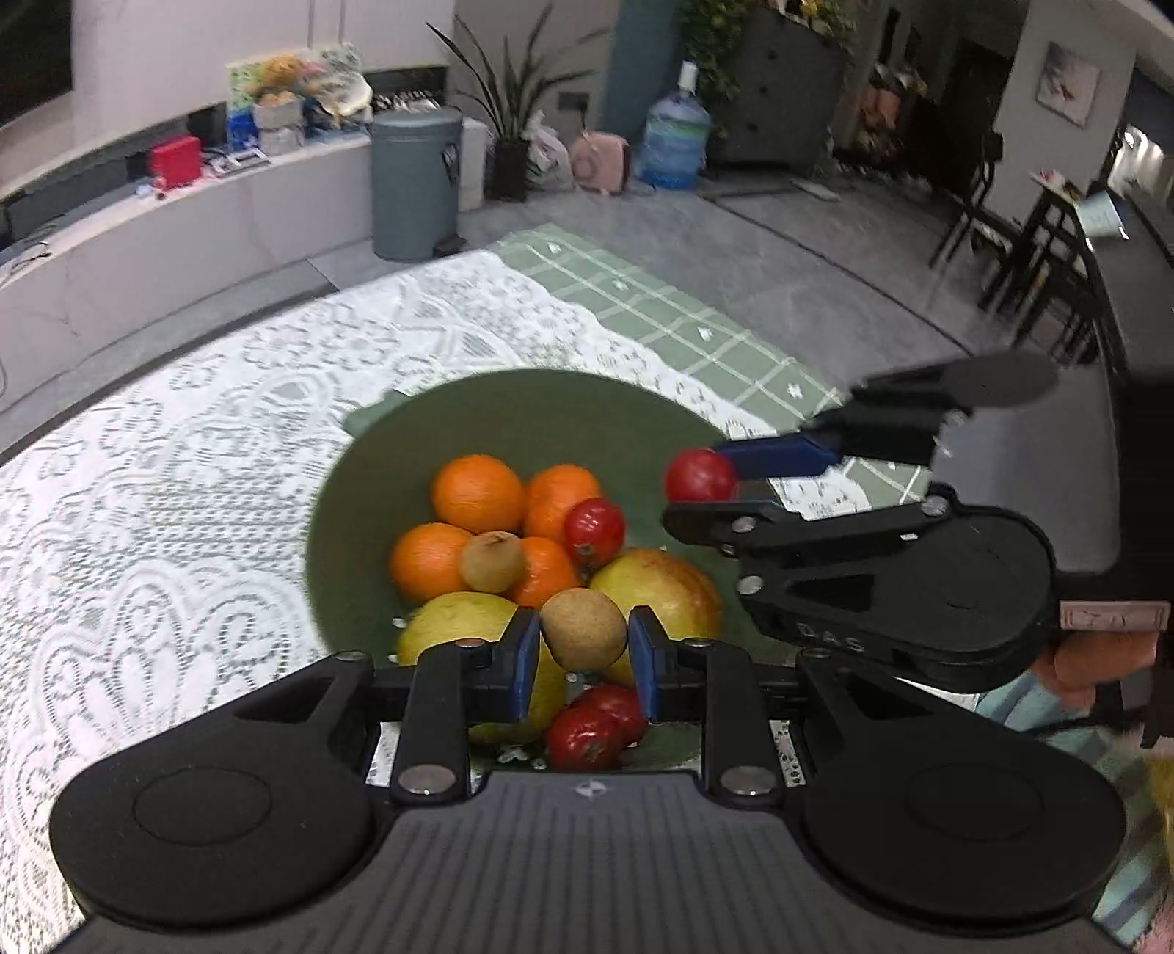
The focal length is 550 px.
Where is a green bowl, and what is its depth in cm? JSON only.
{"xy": [529, 412], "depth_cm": 27.3}
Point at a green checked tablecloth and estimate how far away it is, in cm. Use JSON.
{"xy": [661, 316], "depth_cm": 48.3}
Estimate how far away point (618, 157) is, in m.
1.780
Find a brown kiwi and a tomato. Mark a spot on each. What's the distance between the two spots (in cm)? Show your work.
Brown kiwi: at (584, 630), depth ~ 14.9 cm
Tomato: at (699, 475), depth ~ 20.8 cm
Difference across the image ~ 6.2 cm
Depth difference = 20.8 - 14.9 = 5.9 cm
Total distance = sqrt(difference across the image**2 + depth difference**2) = sqrt(6.2**2 + 5.9**2) = 8.6 cm
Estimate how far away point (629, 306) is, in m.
0.486
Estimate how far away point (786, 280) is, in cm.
161.9
